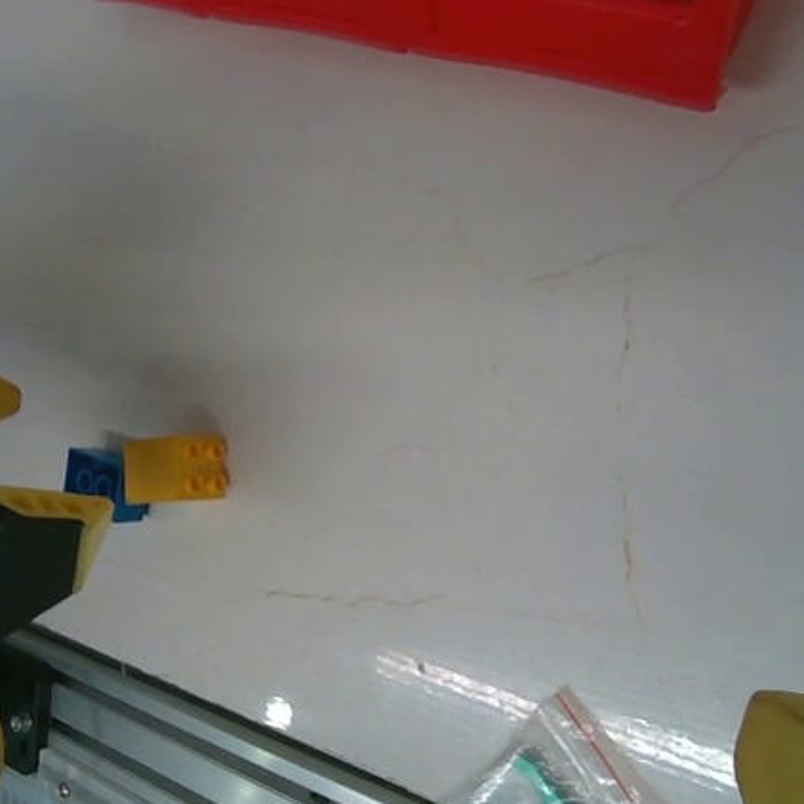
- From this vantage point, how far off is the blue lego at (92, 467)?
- 40.6 cm.
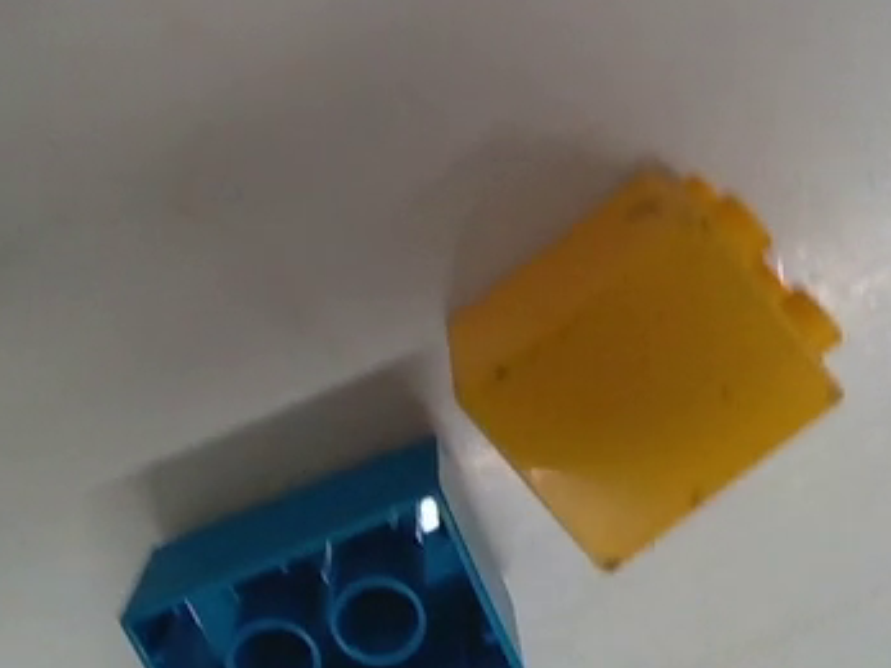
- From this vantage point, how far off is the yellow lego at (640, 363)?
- 12.4 cm.
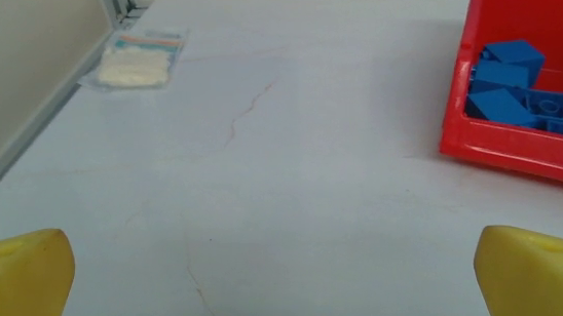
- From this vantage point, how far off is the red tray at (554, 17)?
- 34.7 cm.
